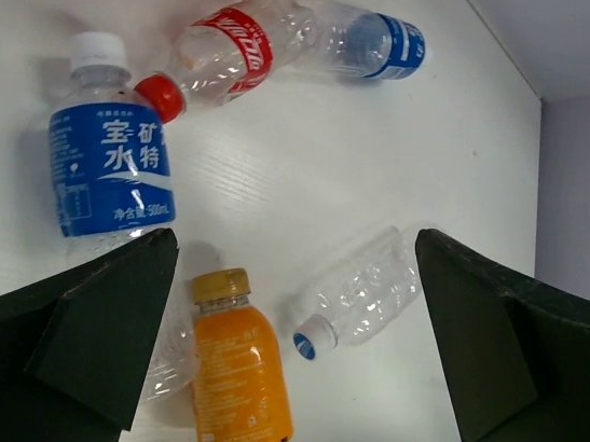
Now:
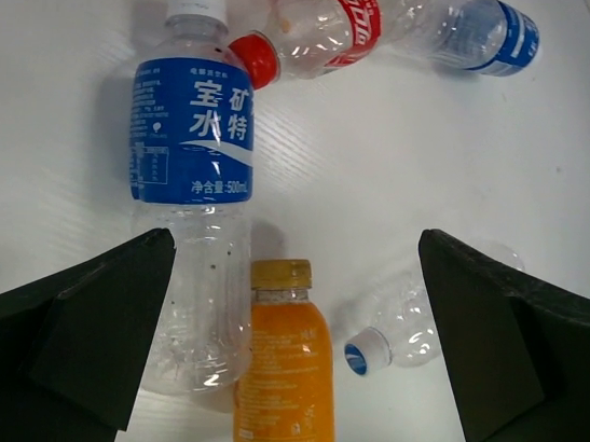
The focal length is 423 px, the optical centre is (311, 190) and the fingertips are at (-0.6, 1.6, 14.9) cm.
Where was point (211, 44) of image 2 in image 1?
[116, 89]
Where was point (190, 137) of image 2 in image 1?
[106, 172]
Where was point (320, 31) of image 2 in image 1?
[217, 63]
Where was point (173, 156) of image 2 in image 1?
[93, 191]
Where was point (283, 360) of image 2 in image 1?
[230, 361]
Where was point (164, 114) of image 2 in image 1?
[79, 155]
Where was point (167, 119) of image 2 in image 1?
[82, 159]
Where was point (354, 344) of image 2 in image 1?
[301, 332]
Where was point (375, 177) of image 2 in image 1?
[298, 183]
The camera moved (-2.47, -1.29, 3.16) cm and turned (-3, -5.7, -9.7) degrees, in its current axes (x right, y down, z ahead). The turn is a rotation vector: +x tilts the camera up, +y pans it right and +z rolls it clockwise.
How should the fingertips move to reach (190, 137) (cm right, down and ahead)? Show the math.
Same point in image 1: (106, 172)
Lens distortion: small
With the camera's turn undone = (106, 172) rotated by (3, 5.7, 9.7) degrees = (162, 121)
Shift in x = 162 - 190 = -28 px
Pixels from centre = 162 - 311 = -149 px
Depth = (focal length * move right - pixels from centre * move ahead) / shift = (423 * (-2.47) - (-149) * 3.16) / (-28) = (-1044.81 - (-470.84)) / (-28) = -573.97 / (-28) = 20.5 cm
Right of the camera = (x - centre x) * depth / focal length = (190 - 311) * 20.5 / 423 = -5.9 cm
Down from the camera = (y - centre y) * depth / focal length = (137 - 190) * 20.5 / 423 = -2.6 cm
Offset = (right, down, depth) - fingertips = (-5.9, -2.6, 20.5) - (-0.6, 1.6, 14.9) = (-5.3, -4.2, 5.6) cm
If I closed now, would that point be between the fingertips? no
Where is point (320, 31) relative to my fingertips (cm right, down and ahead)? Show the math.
Same point in image 1: (217, 63)
Lens distortion: small
With the camera's turn undone = (217, 63) rotated by (3, 5.7, 9.7) degrees = (283, 30)
Shift in x = 283 - 320 = -37 px
Pixels from centre = 283 - 311 = -28 px
Depth = (focal length * move right - pixels from centre * move ahead) / shift = (423 * (-2.47) - (-28) * 3.16) / (-37) = (-1044.81 - (-88.48)) / (-37) = -956.33 / (-37) = 25.8 cm
Right of the camera = (x - centre x) * depth / focal length = (320 - 311) * 25.8 / 423 = 0.5 cm
Down from the camera = (y - centre y) * depth / focal length = (31 - 190) * 25.8 / 423 = -9.7 cm
Offset = (right, down, depth) - fingertips = (0.5, -9.7, 25.8) - (-0.6, 1.6, 14.9) = (1.1, -11.3, 10.9) cm
If I closed now, would that point be between the fingertips? no
